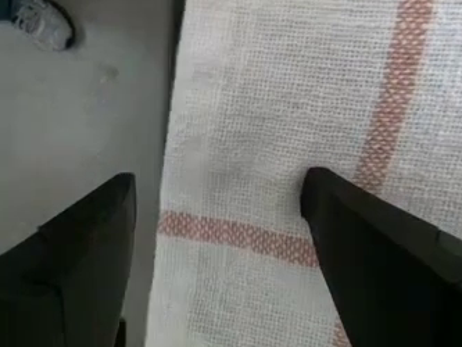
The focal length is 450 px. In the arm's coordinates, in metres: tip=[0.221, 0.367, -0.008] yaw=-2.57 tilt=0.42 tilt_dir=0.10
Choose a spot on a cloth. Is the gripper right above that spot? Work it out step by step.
Cloth: at (403, 56)
Going straight down, the gripper lands at: (236, 181)
Gap right in the image ≈ 0.038 m
Gap up in the image ≈ 0.034 m
Image right, in the arm's axes = (cos(yaw), sin(yaw)) = (cos(-2.57), sin(-2.57)) = (-0.841, -0.541)
Image up, in the arm's axes = (-sin(yaw), cos(yaw)) = (0.541, -0.841)
Move = gap right · image right + gap up · image up = 0.038 · (-0.841, -0.541) + 0.034 · (0.541, -0.841) = (-0.014, -0.049) m
Target = tip + move = (0.221, 0.367) + (-0.014, -0.049) = (0.207, 0.318) m
Distance to move = √((-0.014)² + (-0.049)²) = 0.051 m
Lined up (within 0.02 m)? 0.051 ≥ 0.02, so no
